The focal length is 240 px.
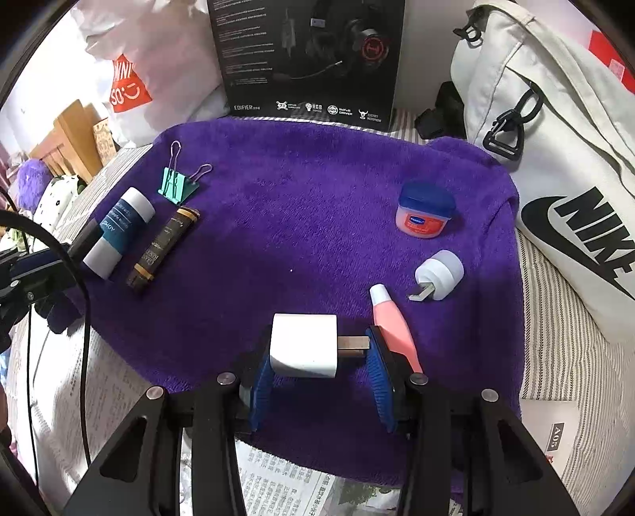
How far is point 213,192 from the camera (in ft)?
0.61

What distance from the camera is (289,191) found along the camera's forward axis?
0.594ft

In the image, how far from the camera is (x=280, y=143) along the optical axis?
19.0 centimetres

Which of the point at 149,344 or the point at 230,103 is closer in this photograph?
the point at 149,344

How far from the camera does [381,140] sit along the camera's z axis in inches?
6.58

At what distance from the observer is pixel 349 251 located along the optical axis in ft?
0.50

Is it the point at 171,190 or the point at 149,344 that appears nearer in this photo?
the point at 149,344

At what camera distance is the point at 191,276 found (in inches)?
5.81

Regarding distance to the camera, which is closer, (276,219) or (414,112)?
(276,219)

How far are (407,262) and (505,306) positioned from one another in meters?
0.07

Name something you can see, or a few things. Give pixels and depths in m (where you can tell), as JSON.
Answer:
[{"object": "pink tube", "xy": [391, 322], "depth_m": 0.120}, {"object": "blue lid", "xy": [427, 196], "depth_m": 0.134}, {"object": "wooden stand", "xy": [67, 135]}, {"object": "white plug adapter", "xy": [304, 345], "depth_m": 0.098}, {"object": "towel", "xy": [298, 191], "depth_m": 0.181}, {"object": "small white USB plug", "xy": [439, 276], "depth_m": 0.121}]

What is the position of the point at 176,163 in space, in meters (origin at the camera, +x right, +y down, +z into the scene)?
(-0.150, -0.109, 0.199)

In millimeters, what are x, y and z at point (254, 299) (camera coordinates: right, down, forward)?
(-40, 17, 139)

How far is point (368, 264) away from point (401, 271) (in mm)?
21

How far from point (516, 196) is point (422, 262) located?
0.306ft

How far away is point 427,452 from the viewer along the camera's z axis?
0.148 ft

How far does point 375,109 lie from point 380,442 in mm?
287

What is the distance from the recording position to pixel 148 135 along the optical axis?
0.795ft
